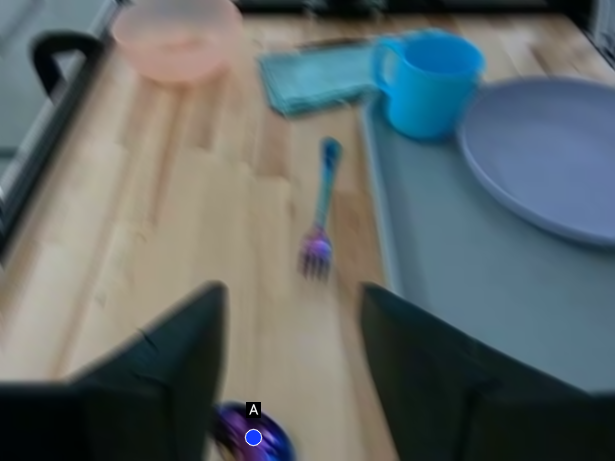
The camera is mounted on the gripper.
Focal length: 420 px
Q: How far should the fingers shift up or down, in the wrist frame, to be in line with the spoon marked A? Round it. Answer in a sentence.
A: Relative to where the jaws point in the wrist view, the spoon marked A is 17 cm down.
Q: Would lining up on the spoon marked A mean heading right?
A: nope
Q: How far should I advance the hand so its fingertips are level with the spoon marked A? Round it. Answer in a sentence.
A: The fingertips would draw even with the spoon marked A after a forward move of 12 cm.
